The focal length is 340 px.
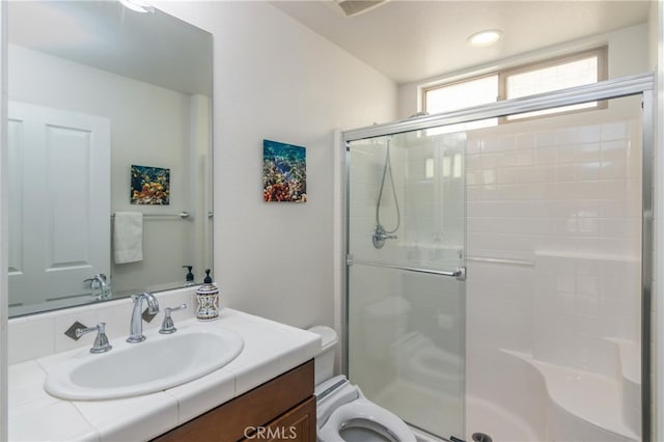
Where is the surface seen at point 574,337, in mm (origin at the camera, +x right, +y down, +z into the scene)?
(1497, 721, 2092)

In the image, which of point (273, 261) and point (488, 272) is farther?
point (488, 272)

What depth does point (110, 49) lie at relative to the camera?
123cm

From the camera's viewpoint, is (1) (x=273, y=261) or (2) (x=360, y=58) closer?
(1) (x=273, y=261)

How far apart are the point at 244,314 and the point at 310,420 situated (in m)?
0.50

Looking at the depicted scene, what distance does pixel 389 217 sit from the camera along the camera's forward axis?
2.24 metres

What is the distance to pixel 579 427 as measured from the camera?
1560 mm

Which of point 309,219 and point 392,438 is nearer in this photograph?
point 392,438

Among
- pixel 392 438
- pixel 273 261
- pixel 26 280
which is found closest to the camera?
pixel 26 280

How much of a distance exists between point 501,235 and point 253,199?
68.4 inches

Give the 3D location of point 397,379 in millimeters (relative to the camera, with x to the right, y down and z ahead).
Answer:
(432, 1036, 2217)

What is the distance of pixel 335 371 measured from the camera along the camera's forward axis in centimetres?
234

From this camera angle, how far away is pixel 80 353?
3.50 feet

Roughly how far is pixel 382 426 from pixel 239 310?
865 mm

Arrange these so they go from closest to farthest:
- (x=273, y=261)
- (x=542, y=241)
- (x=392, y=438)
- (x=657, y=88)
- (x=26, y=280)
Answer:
(x=26, y=280), (x=657, y=88), (x=392, y=438), (x=273, y=261), (x=542, y=241)

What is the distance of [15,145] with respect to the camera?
1018mm

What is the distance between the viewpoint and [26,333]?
1.02 m

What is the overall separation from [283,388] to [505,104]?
1630 mm

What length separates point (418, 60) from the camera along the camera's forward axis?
8.09 ft

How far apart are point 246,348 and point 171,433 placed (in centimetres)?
34

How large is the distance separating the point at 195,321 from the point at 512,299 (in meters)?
2.02

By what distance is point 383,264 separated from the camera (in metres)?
2.25

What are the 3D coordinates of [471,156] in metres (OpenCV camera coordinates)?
(1.03, -0.48, 2.51)
